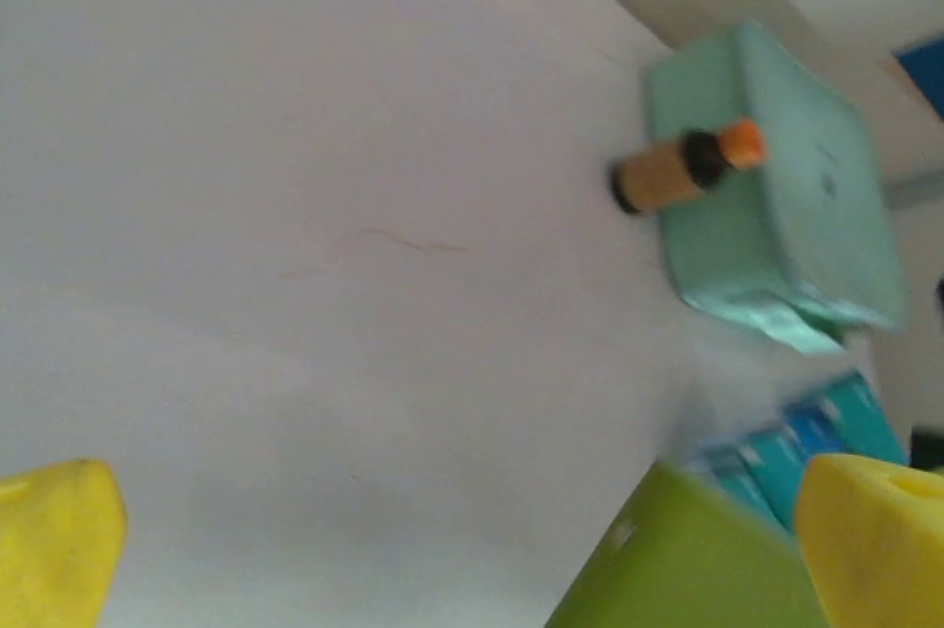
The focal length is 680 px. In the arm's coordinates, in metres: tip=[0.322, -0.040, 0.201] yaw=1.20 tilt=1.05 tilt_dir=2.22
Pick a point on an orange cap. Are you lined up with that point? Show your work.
Orange cap: at (744, 148)
Where the gripper would land if lowered straight down: (80, 504)
Error right in the picture ~ 0.324 m
Error up in the picture ~ 0.210 m
Picture right, in the arm's axes = (cos(yaw), sin(yaw)) = (cos(1.20), sin(1.20)) = (0.362, 0.932)
Picture up, in the arm's axes = (-sin(yaw), cos(yaw)) = (-0.932, 0.362)
Move = error right * picture right + error up * picture up = 0.324 * (0.362, 0.932) + 0.210 * (-0.932, 0.362) = (-0.078, 0.378) m
Goal = tip + move = (0.322, -0.040) + (-0.078, 0.378) = (0.244, 0.338) m
Length of the move = sqrt((-0.078)**2 + 0.378**2) = 0.386 m
Lined up (within 0.02 m)? 0.386 >= 0.02, so no
